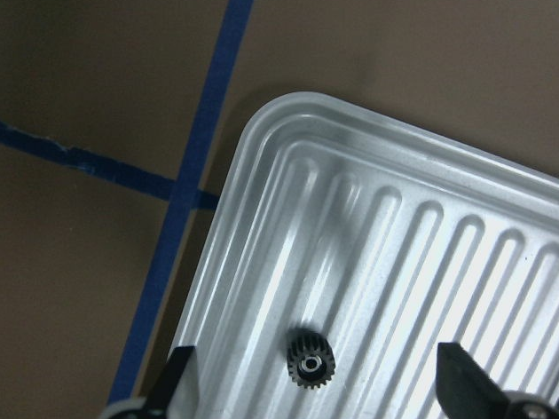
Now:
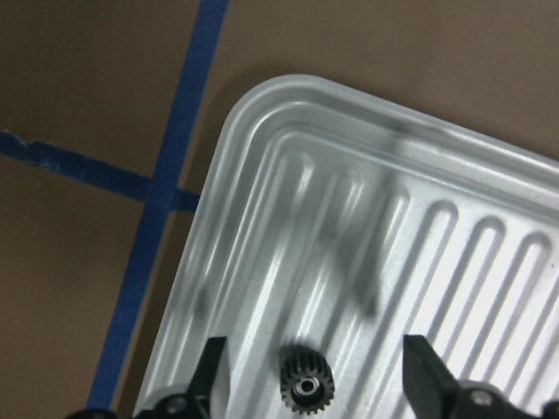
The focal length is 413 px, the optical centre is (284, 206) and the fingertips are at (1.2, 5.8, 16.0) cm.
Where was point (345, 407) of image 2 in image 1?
[344, 383]
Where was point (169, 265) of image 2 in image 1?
[189, 258]
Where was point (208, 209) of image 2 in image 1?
[227, 207]
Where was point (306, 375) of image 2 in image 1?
[310, 353]
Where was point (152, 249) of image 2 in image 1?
[175, 243]
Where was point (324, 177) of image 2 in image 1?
[327, 180]
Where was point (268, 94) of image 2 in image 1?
[279, 108]
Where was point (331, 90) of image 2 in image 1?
[334, 105]
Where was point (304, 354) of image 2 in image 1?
[308, 336]
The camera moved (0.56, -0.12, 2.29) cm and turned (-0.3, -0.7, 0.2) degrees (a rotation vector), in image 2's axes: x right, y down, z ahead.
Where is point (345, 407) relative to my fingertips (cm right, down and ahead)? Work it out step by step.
Same point in image 1: (344, 383)
Lens distortion: small
Without the rotation = (344, 383) rotated by (0.3, 0.7, -0.2) degrees = (350, 381)
Shift in y = 381 − 407 = -26 px
Pixels from centre = 381 − 206 = 175 px
Depth = (focal length × move down − pixels from centre × move ahead) ÷ shift = (413 × (-0.12) − 175 × 2.29) ÷ (-26) = (-49.56 − 400.75) ÷ (-26) = -450.31 ÷ (-26) = 17.3 cm
Right of the camera = (x − centre x) × depth ÷ focal length = (345 − 284) × 17.3 ÷ 413 = 2.6 cm
Down from the camera = (y − centre y) × depth ÷ focal length = (407 − 206) × 17.3 ÷ 413 = 8.4 cm
Offset = (right, down, depth) − fingertips = (2.6, 8.4, 17.3) − (1.2, 5.8, 16.0) = (1.4, 2.6, 1.3) cm
Would the fingertips close on that exact spot? no
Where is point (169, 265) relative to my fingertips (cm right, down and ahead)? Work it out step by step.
Same point in image 1: (189, 258)
Lens distortion: small
Without the rotation = (189, 258) rotated by (0.3, 0.7, -0.2) degrees = (195, 256)
Shift in x = 195 − 169 = 26 px
Pixels from centre = 195 − 284 = -89 px
Depth = (focal length × move right − pixels from centre × move ahead) ÷ shift = (413 × 0.56 − (-89) × 2.29) ÷ 26 = (231.28 − (-203.81)) ÷ 26 = 435.09 ÷ 26 = 16.7 cm
Right of the camera = (x − centre x) × depth ÷ focal length = (169 − 284) × 16.7 ÷ 413 = -4.7 cm
Down from the camera = (y − centre y) × depth ÷ focal length = (265 − 206) × 16.7 ÷ 413 = 2.4 cm
Offset = (right, down, depth) − fingertips = (-4.7, 2.4, 16.7) − (1.2, 5.8, 16.0) = (-5.9, -3.4, 0.7) cm
Would the fingertips close on that exact spot? no
